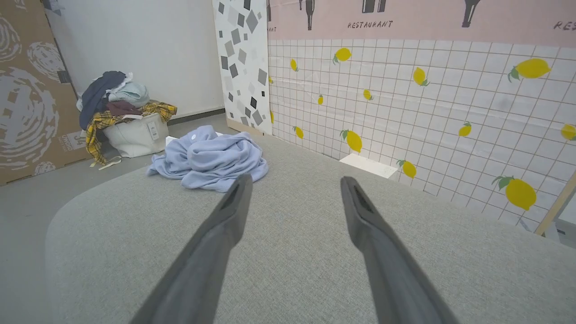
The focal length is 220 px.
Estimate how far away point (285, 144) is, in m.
0.601
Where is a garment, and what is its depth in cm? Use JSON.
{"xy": [207, 158], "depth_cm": 38.2}
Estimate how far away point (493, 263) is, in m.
0.259
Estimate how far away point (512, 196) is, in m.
0.670
